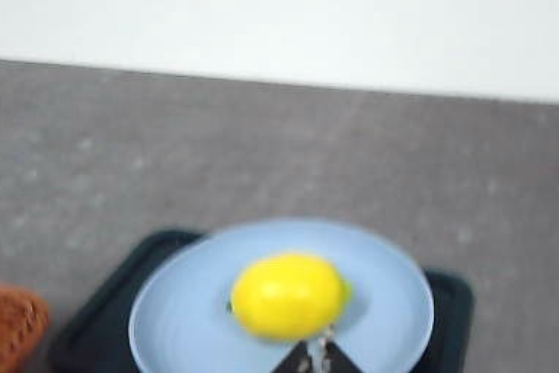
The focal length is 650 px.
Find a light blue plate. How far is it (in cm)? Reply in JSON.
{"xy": [195, 356], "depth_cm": 44.0}
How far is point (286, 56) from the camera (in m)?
0.82
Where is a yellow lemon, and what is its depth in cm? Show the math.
Position in the image: (290, 295)
Endpoints: (234, 314), (342, 278)
Apparent size = √((342 - 234)² + (314 - 278)²) = 114 px
Physical size ≈ 7.4 cm
Distance from the camera = focal length × physical size / apparent size = 650 × 7.4 / 114 = 42.2 cm
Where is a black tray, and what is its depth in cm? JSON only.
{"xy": [89, 350], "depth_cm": 45.6}
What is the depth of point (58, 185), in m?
0.65
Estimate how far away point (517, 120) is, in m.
0.72
